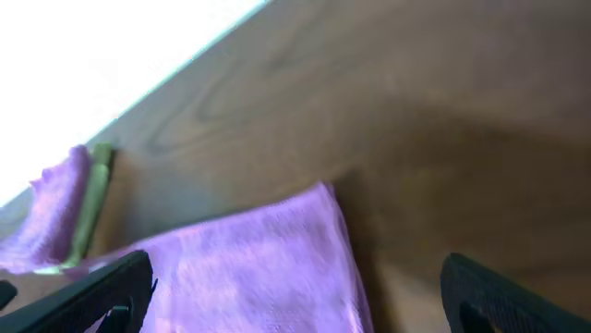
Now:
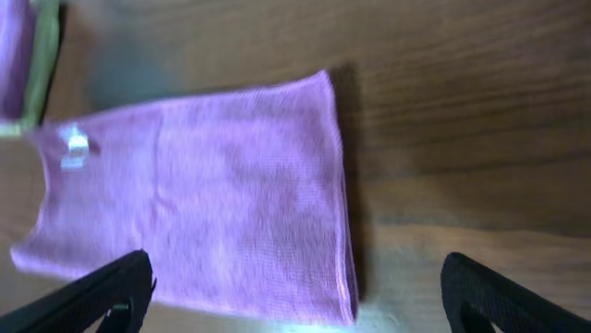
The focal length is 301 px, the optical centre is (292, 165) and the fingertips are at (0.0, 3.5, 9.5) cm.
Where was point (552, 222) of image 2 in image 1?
out of view
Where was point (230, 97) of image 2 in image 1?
[239, 219]
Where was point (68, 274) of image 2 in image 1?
out of view
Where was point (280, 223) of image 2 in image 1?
out of view
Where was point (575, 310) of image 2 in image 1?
out of view
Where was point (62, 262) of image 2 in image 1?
out of view
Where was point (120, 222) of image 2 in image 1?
out of view
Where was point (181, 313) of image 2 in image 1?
out of view
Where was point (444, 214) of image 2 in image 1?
out of view
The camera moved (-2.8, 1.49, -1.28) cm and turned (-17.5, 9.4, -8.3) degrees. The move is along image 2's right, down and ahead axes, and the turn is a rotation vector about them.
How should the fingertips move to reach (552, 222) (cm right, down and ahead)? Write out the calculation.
In image 1: out of view, so can't triangulate
Depth: about 13.5 cm
Right of the camera = (x - centre x) * depth / focal length = (552 - 292) * 13.5 / 301 = 11.7 cm
Down from the camera = (y - centre y) * depth / focal length = (222 - 165) * 13.5 / 301 = 2.6 cm
From the fingertips = (right, down, depth) - fingertips = (11.7, 2.6, 13.5) - (0.0, 3.5, 9.5) = (11.7, -0.9, 4.0) cm
Would closing now pinch that exact spot? no
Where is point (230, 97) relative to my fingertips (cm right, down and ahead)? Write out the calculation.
In image 1: (239, 219)
Lens distortion: small
Corrected for the turn = (239, 219) rotated by (17.5, -9.4, 8.3) degrees = (185, 114)
Parallax in x = 185 - 230 = -45 px
Pixels from centre = 185 - 292 = -107 px
Depth = (focal length * move right - pixels from centre * move ahead) / parallax = (301 * (-2.8) - (-107) * (-1.28)) / (-45) = (-842.8 - 136.96) / (-45) = -979.76 / (-45) = 21.8 cm
Right of the camera = (x - centre x) * depth / focal length = (230 - 292) * 21.8 / 301 = -4.5 cm
Down from the camera = (y - centre y) * depth / focal length = (97 - 165) * 21.8 / 301 = -4.9 cm
From the fingertips = (right, down, depth) - fingertips = (-4.5, -4.9, 21.8) - (0.0, 3.5, 9.5) = (-4.5, -8.4, 12.3) cm
Would closing now pinch that exact spot? no
